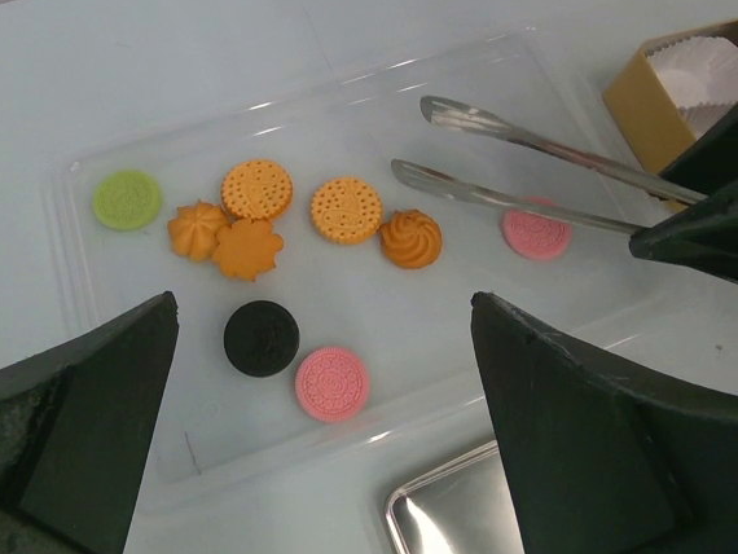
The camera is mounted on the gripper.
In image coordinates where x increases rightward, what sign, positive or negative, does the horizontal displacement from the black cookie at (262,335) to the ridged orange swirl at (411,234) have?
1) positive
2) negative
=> 1
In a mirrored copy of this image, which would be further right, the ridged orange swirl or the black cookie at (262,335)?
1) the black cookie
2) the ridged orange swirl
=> 1
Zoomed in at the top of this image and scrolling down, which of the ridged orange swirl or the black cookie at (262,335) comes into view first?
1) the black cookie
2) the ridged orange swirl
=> 2
